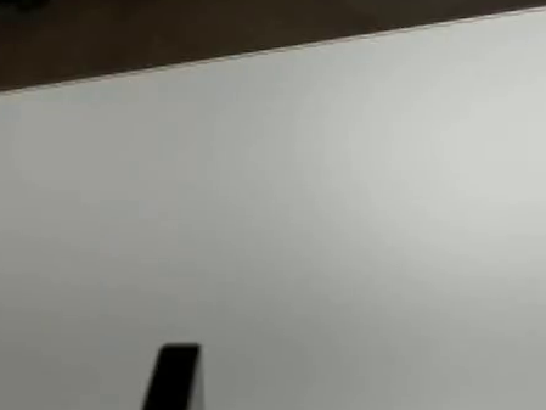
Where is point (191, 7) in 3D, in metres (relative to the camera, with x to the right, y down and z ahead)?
(-0.139, -0.335, 1.558)

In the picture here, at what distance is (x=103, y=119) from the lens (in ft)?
1.985

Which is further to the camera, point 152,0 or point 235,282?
point 152,0

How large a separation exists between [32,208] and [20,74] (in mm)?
1035

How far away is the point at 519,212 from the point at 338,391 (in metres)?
0.187

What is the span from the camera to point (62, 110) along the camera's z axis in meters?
0.604

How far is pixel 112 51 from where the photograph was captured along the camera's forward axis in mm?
1581

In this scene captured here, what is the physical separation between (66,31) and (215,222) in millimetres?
1044

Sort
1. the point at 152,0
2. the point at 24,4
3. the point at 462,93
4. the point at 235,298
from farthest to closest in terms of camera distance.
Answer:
the point at 152,0
the point at 24,4
the point at 235,298
the point at 462,93

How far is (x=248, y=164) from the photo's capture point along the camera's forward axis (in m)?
0.613

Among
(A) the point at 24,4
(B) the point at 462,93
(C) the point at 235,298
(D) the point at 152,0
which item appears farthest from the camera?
(D) the point at 152,0

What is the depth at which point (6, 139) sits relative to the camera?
609 millimetres

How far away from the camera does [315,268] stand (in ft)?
2.083

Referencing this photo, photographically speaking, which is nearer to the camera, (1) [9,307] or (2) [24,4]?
(1) [9,307]

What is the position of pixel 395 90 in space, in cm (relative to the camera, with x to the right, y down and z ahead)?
(8.2, -7.5, 59.9)

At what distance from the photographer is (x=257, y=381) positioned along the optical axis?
2.171ft

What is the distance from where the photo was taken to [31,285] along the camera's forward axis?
0.640 m

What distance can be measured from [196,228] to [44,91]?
136mm

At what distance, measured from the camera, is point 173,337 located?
651 mm

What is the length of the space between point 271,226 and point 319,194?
0.041m

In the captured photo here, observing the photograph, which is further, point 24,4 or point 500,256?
point 24,4

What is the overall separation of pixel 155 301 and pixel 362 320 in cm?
15.2

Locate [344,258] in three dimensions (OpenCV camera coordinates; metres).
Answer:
(0.051, 0.038, 0.633)
